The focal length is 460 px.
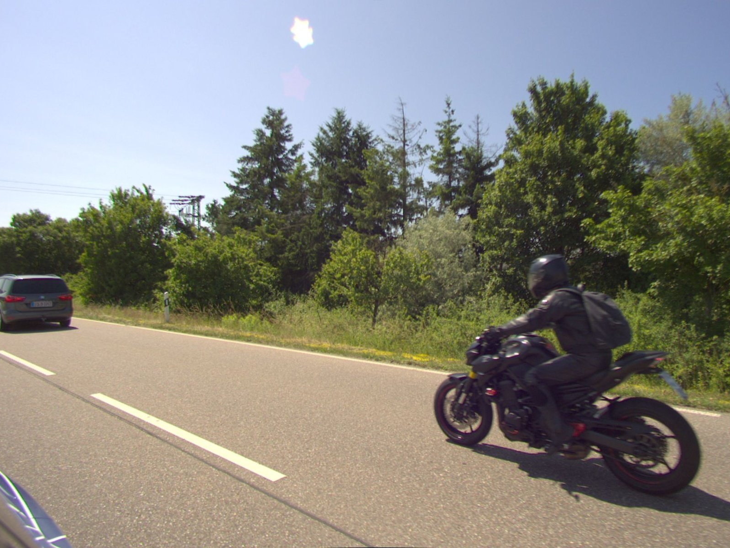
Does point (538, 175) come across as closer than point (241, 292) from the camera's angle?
Yes

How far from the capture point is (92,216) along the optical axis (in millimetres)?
27711

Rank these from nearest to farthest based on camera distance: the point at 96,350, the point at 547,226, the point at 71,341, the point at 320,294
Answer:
the point at 96,350 < the point at 71,341 < the point at 547,226 < the point at 320,294

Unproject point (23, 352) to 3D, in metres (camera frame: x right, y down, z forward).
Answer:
(-7.39, 1.66, 10.15)

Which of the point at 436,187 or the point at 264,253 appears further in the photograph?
the point at 264,253

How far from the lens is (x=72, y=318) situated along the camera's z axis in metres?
13.1

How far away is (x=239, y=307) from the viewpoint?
21861 mm

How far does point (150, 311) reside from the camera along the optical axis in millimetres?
24920

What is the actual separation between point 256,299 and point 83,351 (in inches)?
486

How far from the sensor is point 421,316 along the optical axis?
13877mm

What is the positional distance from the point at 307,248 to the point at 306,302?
4.65m

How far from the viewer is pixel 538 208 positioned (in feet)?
44.2

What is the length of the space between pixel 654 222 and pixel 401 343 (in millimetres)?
6216

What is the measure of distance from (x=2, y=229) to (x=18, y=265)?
3379 mm

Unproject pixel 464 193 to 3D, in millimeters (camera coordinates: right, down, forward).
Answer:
(4990, -3925, 22639)

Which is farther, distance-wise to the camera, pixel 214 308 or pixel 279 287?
pixel 279 287

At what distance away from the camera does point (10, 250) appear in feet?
126

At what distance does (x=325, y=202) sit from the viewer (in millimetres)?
27565

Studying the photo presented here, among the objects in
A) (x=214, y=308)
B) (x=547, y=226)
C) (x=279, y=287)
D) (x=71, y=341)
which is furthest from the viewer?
(x=279, y=287)

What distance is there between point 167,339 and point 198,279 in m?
9.45

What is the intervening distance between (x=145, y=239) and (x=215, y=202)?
7.93 metres

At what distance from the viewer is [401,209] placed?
26016 mm

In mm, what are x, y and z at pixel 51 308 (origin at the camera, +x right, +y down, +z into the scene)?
(-8625, 928, 12863)
